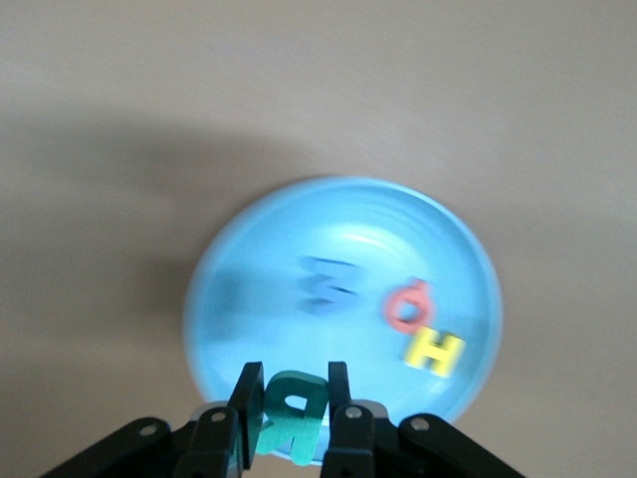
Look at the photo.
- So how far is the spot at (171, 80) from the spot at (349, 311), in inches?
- About 7.2 in, straight-line.
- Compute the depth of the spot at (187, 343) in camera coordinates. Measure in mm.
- The depth is 260 mm.
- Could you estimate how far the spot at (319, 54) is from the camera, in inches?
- Estimated at 9.1 in.
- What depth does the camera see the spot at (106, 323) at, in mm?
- 252 mm from the camera.
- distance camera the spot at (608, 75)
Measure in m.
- Maybe 0.250 m.
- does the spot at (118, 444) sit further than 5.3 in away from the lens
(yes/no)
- No
